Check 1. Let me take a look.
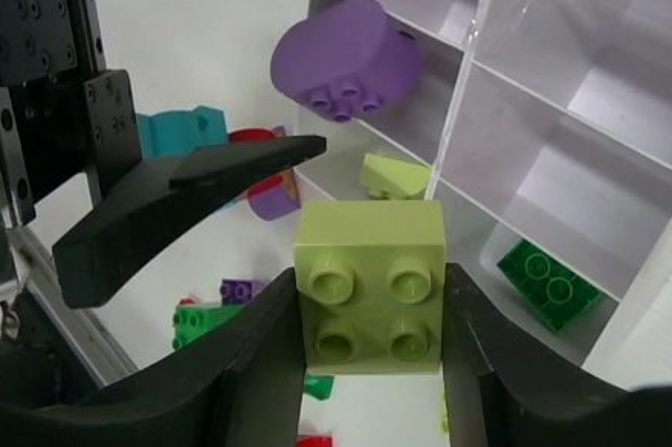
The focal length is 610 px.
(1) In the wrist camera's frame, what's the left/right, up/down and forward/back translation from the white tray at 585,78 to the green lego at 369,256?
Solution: Left 10.6 cm, down 7.7 cm, back 19.3 cm
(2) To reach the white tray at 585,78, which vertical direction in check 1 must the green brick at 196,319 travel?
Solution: Up
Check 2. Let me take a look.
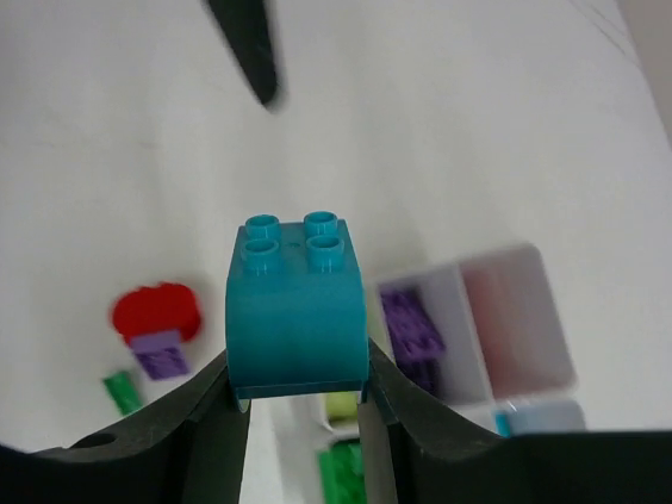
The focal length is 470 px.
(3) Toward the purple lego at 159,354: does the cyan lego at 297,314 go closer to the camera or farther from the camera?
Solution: Farther
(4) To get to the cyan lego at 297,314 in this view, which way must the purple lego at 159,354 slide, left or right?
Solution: Right
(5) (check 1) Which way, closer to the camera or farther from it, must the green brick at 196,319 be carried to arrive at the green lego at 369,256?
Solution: Closer
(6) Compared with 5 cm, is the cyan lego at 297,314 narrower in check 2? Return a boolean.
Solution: True
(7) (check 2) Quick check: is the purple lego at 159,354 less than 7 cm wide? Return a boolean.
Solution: True
